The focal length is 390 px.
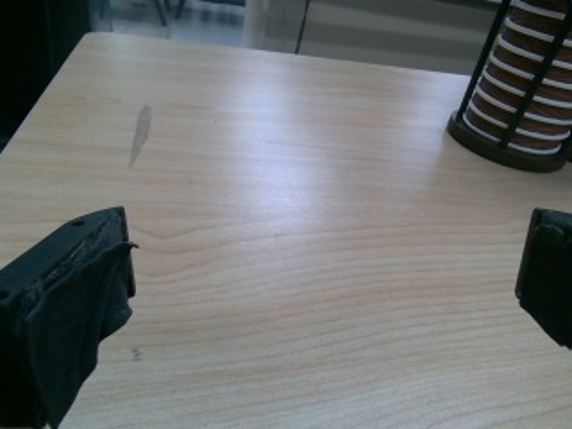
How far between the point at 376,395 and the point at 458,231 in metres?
0.13

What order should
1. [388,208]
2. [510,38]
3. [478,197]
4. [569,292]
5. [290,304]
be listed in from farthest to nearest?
1. [510,38]
2. [478,197]
3. [388,208]
4. [290,304]
5. [569,292]

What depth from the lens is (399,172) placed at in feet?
0.95

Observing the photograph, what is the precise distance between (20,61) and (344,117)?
1.17 meters

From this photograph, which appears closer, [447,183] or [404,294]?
[404,294]

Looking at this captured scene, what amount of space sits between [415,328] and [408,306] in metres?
0.01

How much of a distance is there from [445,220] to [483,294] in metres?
0.06

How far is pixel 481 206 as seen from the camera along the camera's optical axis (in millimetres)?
270

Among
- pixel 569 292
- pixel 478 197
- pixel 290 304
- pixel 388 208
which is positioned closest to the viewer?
pixel 569 292

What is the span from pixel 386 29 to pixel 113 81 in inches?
62.31

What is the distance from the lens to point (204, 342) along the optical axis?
15.0 centimetres

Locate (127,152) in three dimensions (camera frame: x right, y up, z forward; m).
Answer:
(-0.101, 0.039, 0.247)

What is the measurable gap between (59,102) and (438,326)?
0.29m

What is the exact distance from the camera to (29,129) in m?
0.25

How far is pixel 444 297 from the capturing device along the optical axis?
0.627 ft

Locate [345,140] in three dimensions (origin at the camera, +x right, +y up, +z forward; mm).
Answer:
(49, 60, 317)

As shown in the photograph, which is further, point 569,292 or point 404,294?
point 404,294

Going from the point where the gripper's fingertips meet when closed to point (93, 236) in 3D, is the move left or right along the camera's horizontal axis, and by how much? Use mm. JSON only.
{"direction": "left", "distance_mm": 45}

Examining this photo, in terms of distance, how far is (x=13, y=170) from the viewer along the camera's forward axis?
21.4 cm

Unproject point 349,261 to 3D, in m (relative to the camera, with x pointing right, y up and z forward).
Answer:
(0.033, -0.024, 0.201)

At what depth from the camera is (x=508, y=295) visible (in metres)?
0.20

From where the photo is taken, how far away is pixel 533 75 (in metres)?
0.30

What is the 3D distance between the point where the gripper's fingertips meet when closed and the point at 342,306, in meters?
0.08

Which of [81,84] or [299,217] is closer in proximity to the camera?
[299,217]

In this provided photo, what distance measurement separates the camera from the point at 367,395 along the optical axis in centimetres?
14.4

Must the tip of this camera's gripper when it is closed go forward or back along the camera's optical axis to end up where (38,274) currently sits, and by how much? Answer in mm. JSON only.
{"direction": "back", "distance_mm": 53}

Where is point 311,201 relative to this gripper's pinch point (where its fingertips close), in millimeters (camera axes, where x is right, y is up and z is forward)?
(7, 10, 128)
